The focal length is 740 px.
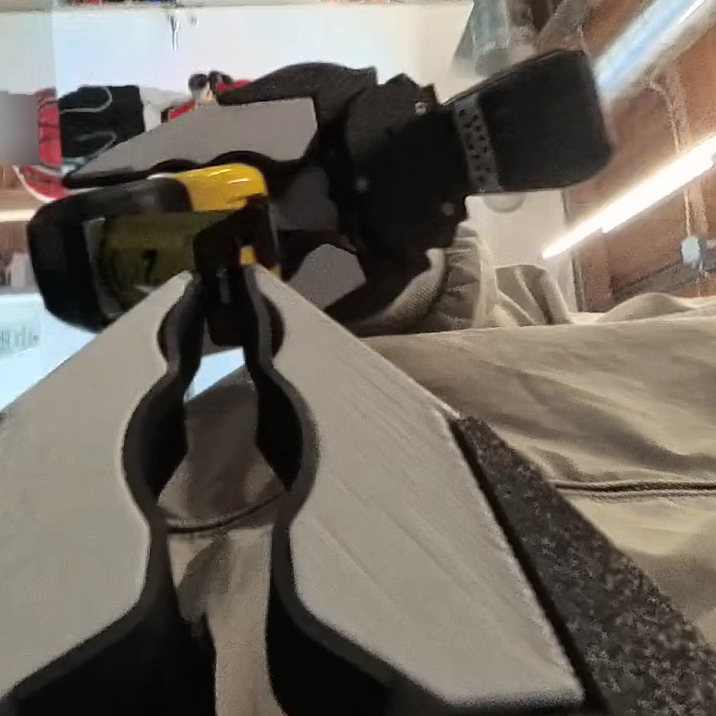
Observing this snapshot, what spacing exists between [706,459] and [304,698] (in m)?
0.316

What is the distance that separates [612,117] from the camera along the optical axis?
147.94 inches

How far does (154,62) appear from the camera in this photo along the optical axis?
11.533ft

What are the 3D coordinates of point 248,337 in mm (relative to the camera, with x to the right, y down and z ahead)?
(-20, -3, 125)

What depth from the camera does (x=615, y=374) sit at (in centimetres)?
39.1

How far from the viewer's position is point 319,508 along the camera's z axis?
83 millimetres

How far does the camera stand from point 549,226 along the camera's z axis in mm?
4171

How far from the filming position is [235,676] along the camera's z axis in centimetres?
24.1

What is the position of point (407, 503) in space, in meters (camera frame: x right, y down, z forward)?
(0.004, 0.016, 0.086)

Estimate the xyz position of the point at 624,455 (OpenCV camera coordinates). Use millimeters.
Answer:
(114, 43, 360)

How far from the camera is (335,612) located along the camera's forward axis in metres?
0.072

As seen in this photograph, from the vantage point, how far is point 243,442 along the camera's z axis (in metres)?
0.357

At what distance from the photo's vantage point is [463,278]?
0.426 metres
